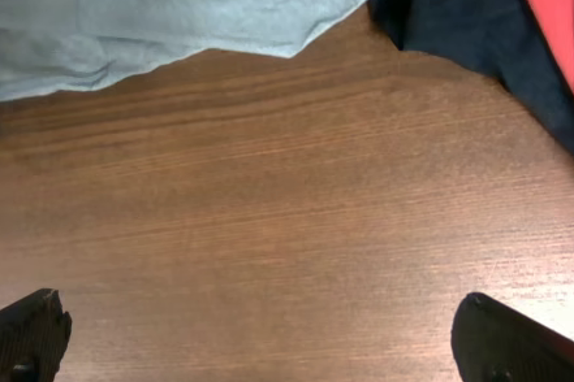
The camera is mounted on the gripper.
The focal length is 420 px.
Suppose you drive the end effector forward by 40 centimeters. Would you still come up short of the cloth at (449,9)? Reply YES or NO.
NO

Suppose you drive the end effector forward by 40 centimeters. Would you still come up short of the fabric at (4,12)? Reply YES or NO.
NO

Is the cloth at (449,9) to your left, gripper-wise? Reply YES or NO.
NO

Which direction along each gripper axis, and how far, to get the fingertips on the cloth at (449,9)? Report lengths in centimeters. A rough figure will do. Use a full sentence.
The TCP reaches the cloth at (449,9) after a tool-frame translation of 11 centimeters to the right, 5 centimeters up and 19 centimeters forward.

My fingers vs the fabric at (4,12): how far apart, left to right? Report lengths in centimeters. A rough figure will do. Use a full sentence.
For the fingers to line up with the fabric at (4,12), the hand should shift 20 centimeters to the left.

